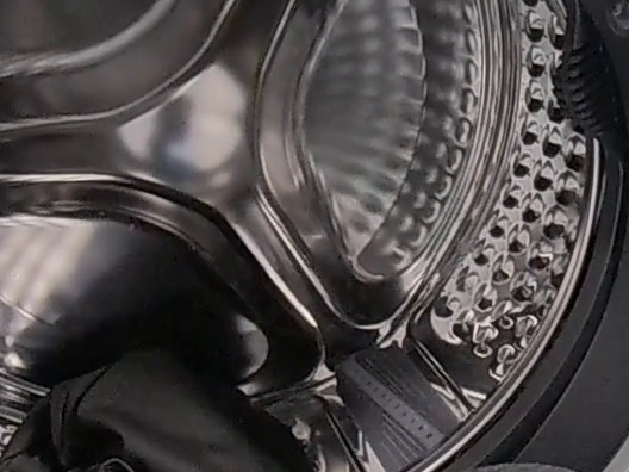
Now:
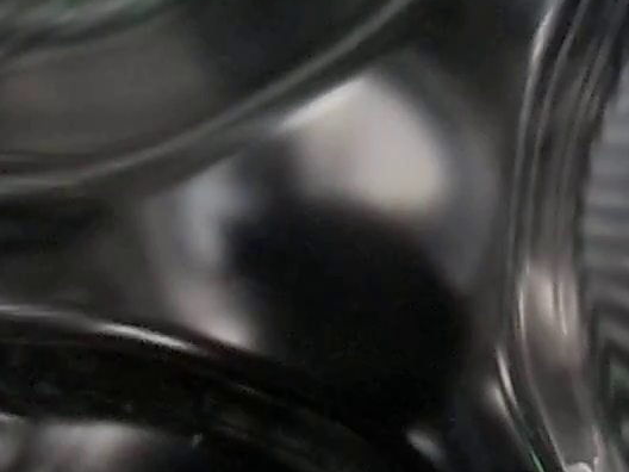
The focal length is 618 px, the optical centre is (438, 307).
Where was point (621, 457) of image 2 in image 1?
[334, 237]
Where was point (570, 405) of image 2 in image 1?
[297, 207]
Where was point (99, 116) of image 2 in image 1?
[89, 97]
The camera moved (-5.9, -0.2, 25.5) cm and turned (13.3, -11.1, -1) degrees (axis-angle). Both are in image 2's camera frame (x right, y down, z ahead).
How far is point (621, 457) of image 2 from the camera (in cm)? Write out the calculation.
In image 1: (334, 237)
Lens distortion: too large to triangulate
Estimated depth ≈ 23.6 cm
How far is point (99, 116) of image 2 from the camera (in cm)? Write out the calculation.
In image 1: (89, 97)
Lens distortion: too large to triangulate
Estimated depth ≈ 12.8 cm
